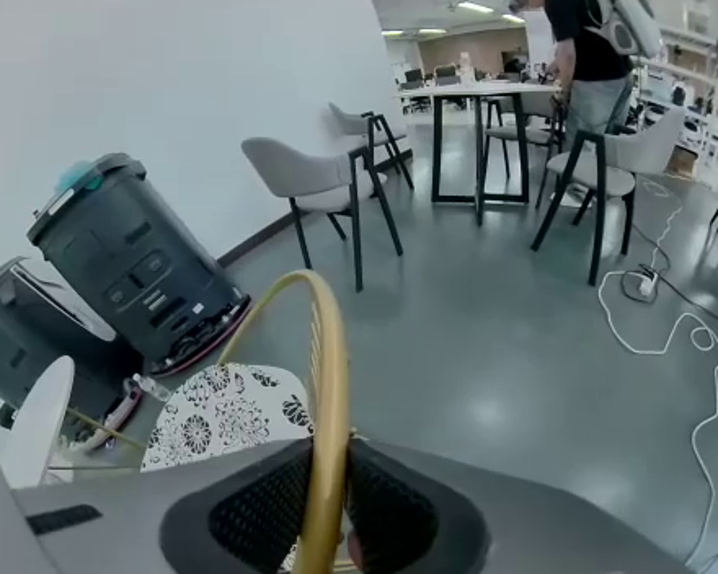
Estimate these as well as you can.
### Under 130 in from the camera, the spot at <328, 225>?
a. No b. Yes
b.

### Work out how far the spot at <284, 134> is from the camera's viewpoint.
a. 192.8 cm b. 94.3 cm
a.

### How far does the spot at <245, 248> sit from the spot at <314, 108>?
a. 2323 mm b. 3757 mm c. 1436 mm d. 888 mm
c.

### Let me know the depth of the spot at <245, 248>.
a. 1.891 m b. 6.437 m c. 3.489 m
a.

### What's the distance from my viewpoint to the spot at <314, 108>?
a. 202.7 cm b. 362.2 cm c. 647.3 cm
a.

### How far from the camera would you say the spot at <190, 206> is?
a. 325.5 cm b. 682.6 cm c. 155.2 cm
c.

